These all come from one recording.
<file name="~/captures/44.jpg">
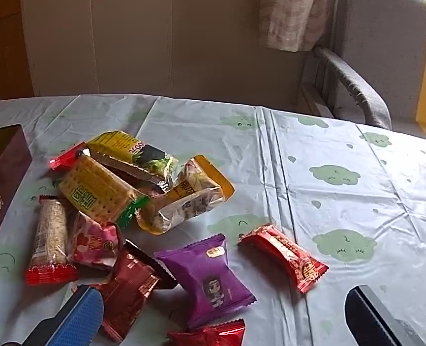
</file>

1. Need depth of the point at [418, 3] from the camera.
around 79.6 centimeters
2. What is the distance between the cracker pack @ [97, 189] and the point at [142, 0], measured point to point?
around 119.0 centimeters
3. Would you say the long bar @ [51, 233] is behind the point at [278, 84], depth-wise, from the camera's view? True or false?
false
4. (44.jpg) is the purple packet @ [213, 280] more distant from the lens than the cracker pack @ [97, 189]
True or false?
false
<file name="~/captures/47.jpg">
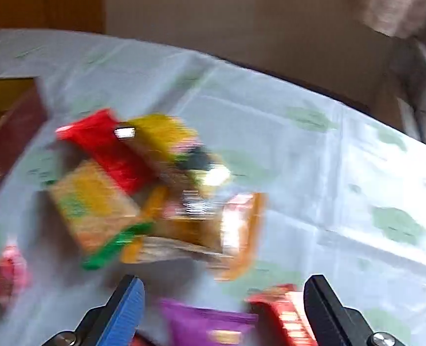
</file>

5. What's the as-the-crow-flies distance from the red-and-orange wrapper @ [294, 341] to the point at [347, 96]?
around 129.9 centimeters
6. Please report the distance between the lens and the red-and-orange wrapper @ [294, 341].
around 17.4 centimeters
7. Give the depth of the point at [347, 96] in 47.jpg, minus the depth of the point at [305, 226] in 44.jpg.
96.2 centimeters
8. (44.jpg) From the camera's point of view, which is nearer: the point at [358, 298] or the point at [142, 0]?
the point at [358, 298]
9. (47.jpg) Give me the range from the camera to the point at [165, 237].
around 20.4 centimeters
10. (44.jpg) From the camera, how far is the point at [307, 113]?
around 106.5 centimeters
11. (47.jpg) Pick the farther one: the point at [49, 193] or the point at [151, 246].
the point at [49, 193]
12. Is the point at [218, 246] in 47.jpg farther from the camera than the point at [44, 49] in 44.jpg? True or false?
false
